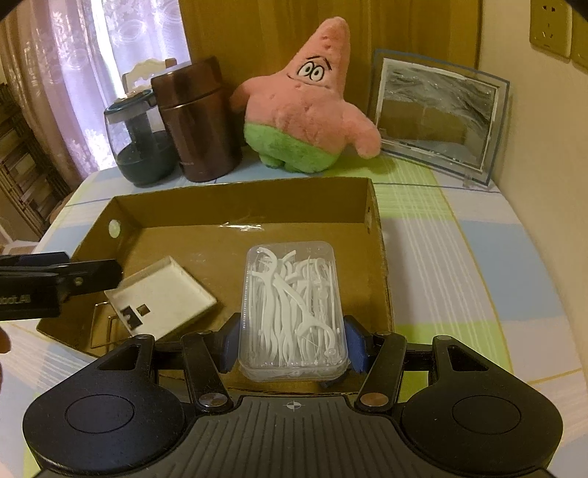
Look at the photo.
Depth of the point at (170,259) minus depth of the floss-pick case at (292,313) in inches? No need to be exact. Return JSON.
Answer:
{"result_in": 6}
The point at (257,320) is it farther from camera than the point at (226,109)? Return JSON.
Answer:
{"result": false}
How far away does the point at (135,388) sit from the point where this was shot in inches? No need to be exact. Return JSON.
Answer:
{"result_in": 2}
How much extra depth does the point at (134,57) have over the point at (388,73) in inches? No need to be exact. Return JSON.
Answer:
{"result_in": 23}
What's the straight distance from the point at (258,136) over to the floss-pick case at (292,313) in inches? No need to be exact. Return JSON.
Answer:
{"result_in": 12}
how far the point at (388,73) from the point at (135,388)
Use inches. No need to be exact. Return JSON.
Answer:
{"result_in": 18}
